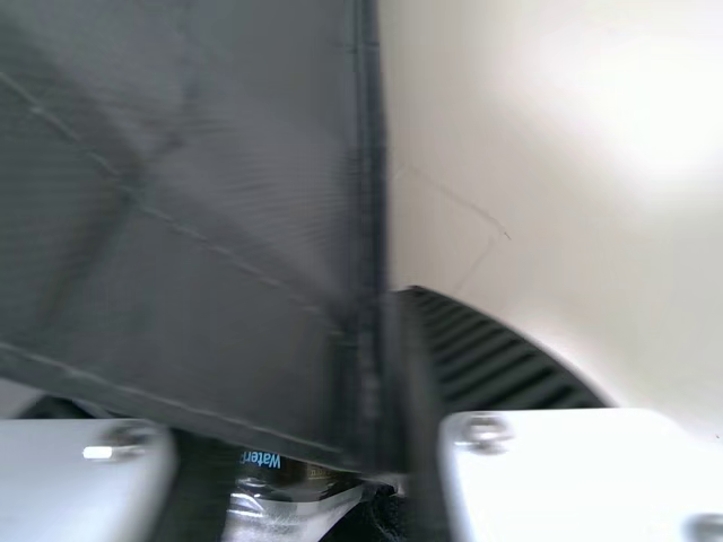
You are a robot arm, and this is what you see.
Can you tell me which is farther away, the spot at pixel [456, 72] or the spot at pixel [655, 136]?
The spot at pixel [456, 72]

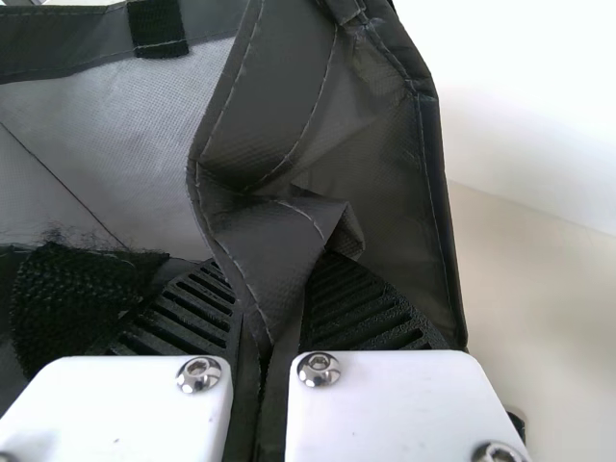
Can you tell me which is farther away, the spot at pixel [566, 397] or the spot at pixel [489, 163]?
The spot at pixel [489, 163]

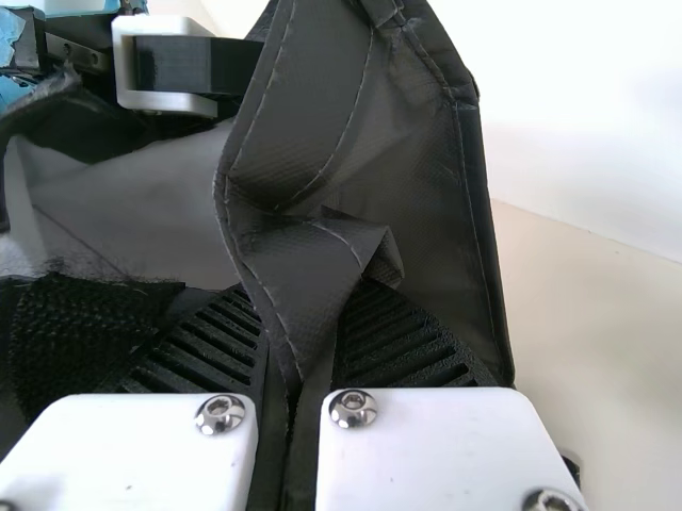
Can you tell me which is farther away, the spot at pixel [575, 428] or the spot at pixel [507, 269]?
The spot at pixel [507, 269]

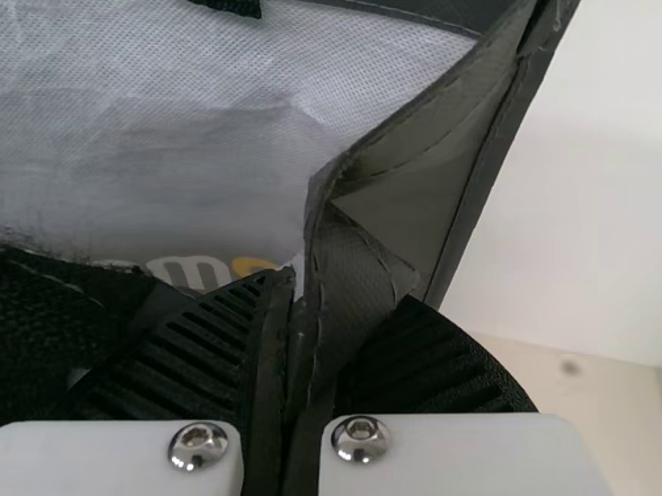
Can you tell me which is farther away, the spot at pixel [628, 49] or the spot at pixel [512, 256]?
The spot at pixel [512, 256]

